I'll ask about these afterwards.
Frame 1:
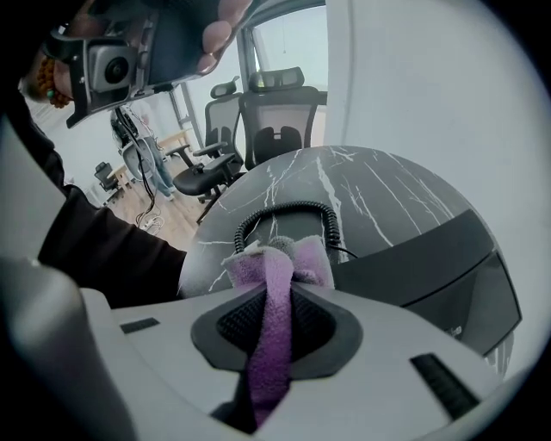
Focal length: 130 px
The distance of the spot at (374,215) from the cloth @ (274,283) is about 19.8 cm.
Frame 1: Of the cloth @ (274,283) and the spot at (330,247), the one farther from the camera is the spot at (330,247).
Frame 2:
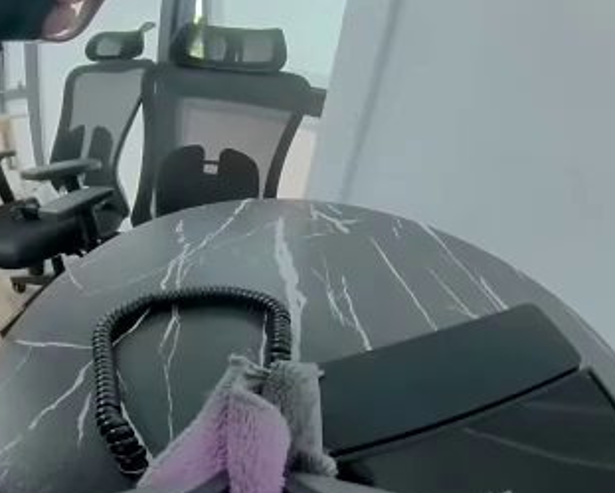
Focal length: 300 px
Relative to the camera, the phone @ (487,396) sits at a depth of 11.2 cm.
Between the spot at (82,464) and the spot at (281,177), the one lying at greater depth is the spot at (281,177).
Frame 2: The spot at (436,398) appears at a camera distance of 11.7 cm.
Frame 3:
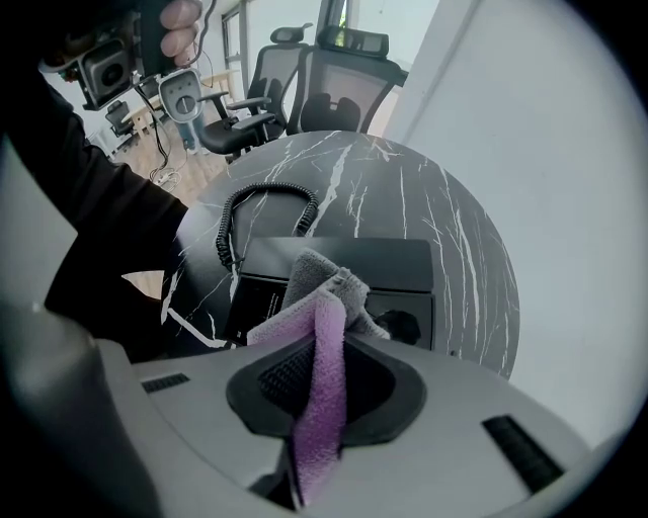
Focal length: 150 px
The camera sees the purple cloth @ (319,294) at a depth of 10.9 cm.
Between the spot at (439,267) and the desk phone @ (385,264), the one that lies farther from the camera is the spot at (439,267).
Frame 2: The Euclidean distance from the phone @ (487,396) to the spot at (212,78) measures 104.0 cm.
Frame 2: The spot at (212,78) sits 88.9 cm from the camera.
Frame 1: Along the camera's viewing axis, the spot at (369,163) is 32.7 cm out.
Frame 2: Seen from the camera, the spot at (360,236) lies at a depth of 47.3 cm.
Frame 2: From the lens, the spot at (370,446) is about 10.4 cm away.
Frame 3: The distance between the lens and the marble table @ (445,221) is 28.7 cm.
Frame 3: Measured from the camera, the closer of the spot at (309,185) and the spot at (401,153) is the spot at (309,185).
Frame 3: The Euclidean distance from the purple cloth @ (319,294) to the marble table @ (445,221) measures 33.5 cm.
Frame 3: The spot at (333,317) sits 10.1 cm from the camera.
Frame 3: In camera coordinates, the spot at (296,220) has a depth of 23.0 cm.
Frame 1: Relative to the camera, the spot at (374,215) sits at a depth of 19.3 cm.
